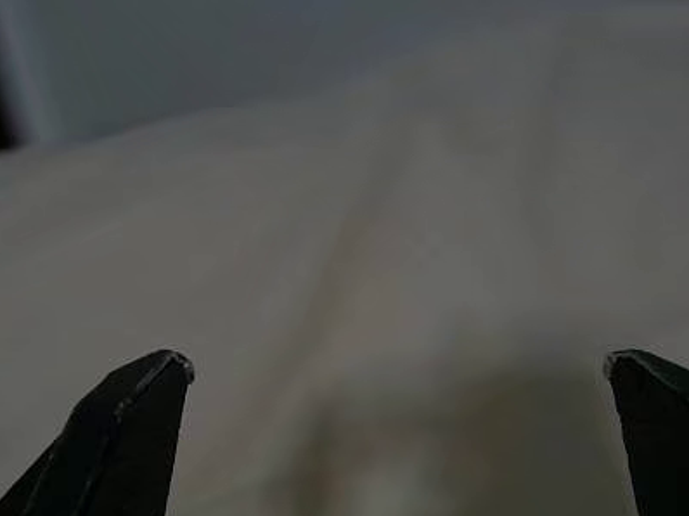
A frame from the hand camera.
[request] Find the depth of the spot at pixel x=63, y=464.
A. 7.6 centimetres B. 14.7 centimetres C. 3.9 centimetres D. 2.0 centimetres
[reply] A.
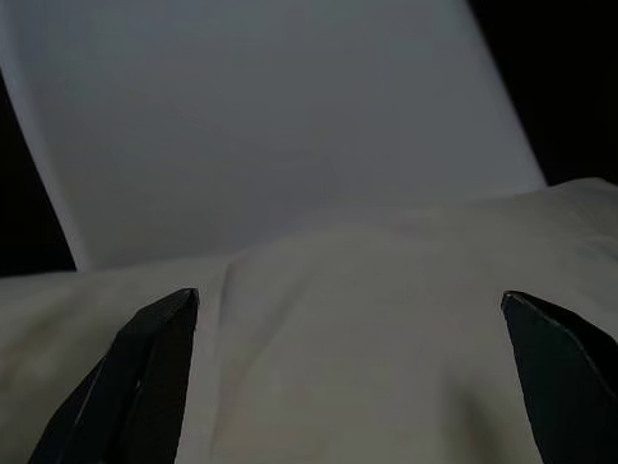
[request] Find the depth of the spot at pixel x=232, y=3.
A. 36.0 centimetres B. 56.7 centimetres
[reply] A.
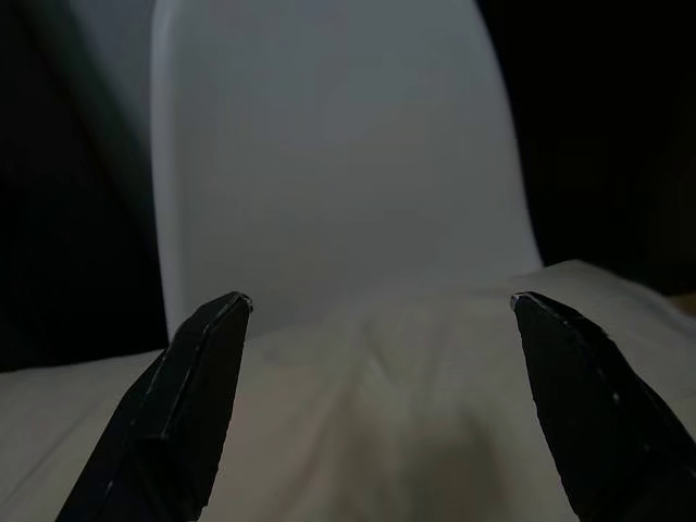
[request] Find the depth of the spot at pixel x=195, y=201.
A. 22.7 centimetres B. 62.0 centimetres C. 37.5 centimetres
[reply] C.
